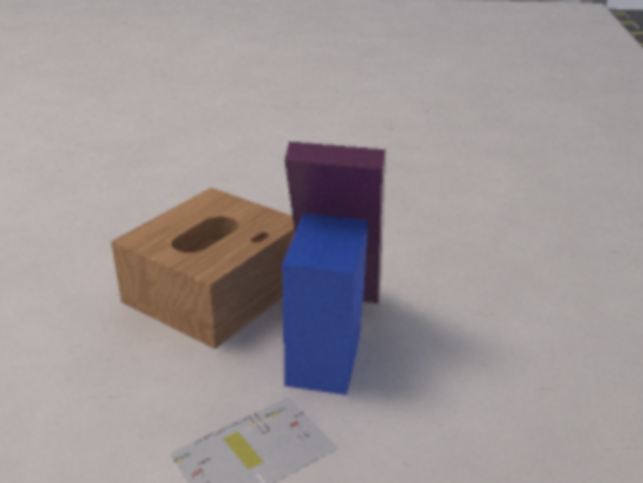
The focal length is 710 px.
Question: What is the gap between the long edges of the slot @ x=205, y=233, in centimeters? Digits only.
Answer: 2.9

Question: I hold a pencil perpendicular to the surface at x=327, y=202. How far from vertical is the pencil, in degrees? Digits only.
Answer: 66

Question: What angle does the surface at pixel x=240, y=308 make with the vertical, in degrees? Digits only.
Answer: 0

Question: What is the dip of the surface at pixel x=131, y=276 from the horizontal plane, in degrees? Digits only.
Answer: 90

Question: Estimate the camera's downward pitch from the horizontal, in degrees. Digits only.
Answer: 30

